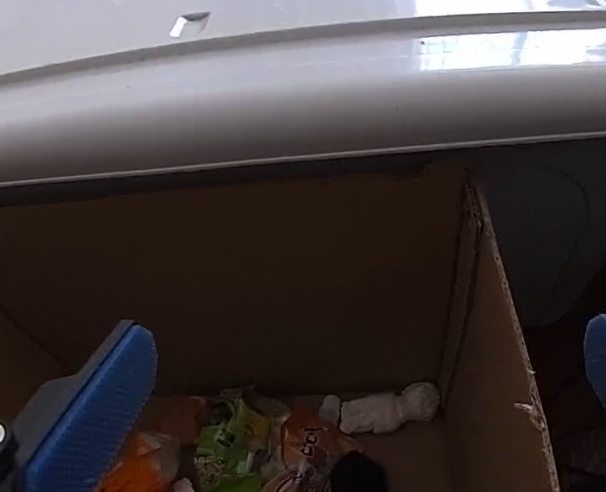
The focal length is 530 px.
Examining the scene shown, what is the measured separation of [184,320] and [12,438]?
29.6cm

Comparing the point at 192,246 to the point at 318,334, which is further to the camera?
the point at 318,334

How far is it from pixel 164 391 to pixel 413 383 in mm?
234

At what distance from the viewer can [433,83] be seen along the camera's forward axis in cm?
20.4

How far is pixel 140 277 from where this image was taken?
0.321 meters

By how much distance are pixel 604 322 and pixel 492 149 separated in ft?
0.528

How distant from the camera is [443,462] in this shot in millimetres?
430

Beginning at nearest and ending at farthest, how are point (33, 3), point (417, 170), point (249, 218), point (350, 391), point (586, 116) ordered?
point (586, 116) → point (417, 170) → point (249, 218) → point (33, 3) → point (350, 391)

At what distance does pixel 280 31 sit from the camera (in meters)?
0.243

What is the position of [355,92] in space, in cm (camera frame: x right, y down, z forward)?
(2.1, -6.2, 20.8)

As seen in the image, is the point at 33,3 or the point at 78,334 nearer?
the point at 33,3

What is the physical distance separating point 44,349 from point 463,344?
0.355 meters

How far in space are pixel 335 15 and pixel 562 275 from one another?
259 mm

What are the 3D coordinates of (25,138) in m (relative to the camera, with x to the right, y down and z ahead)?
(-0.134, -0.046, 0.225)

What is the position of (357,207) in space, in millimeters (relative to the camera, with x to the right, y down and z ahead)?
(27, -19, 260)

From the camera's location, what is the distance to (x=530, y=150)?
0.796 ft

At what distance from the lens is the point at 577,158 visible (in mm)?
250

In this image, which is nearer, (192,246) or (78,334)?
(192,246)

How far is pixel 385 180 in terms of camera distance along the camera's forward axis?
24.4 centimetres

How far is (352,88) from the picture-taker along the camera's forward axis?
8.21 inches

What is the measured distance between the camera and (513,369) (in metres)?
0.195

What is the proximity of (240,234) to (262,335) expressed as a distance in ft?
0.395

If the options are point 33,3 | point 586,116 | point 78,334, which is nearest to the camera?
point 586,116
